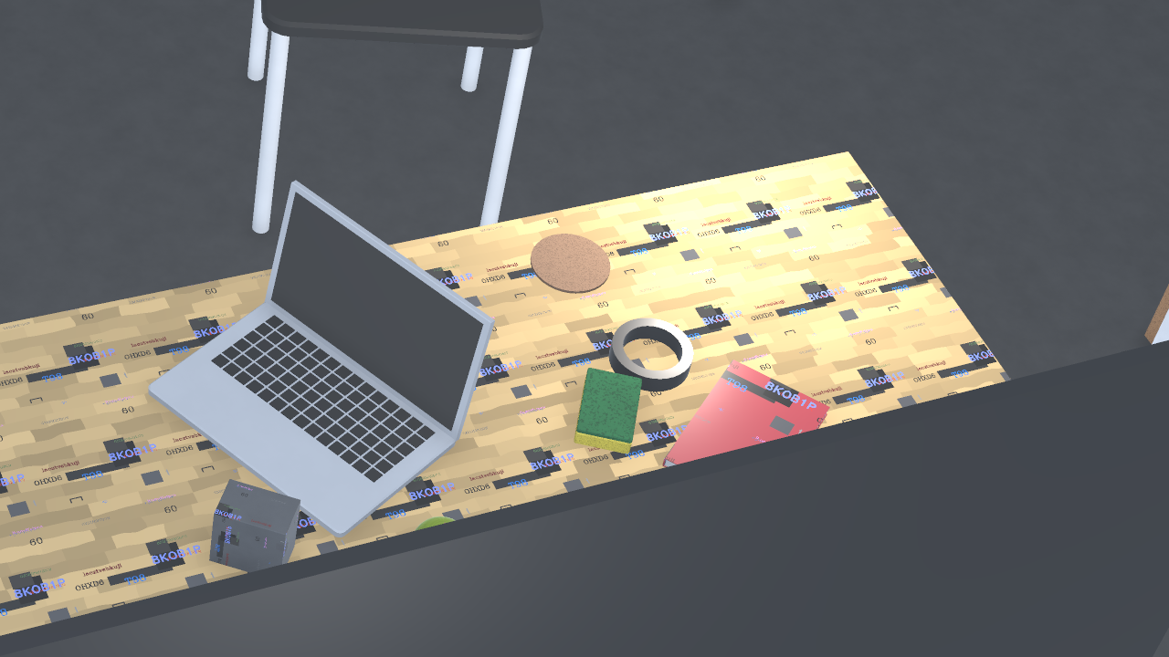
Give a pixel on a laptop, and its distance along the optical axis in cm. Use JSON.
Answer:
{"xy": [335, 370], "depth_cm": 309.4}

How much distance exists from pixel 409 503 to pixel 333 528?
0.344 ft

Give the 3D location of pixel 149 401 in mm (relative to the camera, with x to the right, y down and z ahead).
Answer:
(-517, 87, 3026)

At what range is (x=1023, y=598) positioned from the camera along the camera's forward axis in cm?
287.9

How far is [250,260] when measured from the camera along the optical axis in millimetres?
4180

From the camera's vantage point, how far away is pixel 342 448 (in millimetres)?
3010

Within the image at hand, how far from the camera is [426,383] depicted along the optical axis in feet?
9.967

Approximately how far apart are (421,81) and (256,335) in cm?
151.6

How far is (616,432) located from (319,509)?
14.96 inches

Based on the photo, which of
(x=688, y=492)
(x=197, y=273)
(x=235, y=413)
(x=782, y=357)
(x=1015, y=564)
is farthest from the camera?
(x=197, y=273)

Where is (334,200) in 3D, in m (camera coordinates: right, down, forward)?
(-0.423, -0.217, 4.309)

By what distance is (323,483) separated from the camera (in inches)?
116.93

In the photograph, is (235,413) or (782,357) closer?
(235,413)

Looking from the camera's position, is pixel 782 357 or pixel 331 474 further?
pixel 782 357

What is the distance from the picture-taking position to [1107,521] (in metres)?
2.829

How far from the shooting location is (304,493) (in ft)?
9.695

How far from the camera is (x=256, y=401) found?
303.8 cm

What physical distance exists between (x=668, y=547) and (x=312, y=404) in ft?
2.370
